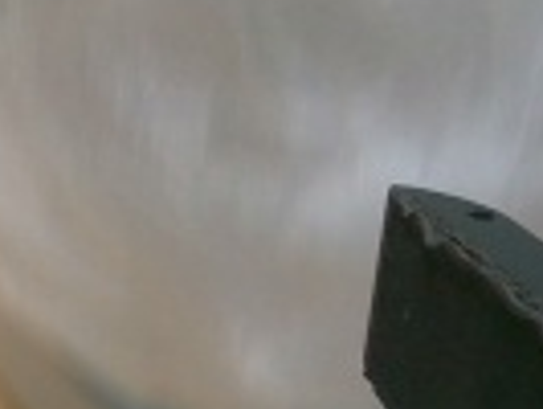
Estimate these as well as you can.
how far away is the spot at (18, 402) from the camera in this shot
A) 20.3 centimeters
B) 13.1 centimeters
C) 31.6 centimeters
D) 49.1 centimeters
C
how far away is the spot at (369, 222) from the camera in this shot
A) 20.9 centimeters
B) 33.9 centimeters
A
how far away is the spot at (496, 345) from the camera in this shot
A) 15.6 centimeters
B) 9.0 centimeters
B
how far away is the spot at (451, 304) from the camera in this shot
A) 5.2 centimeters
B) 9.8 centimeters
B
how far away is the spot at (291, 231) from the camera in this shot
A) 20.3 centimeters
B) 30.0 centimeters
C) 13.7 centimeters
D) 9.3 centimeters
A
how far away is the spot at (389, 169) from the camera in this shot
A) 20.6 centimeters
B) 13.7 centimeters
A
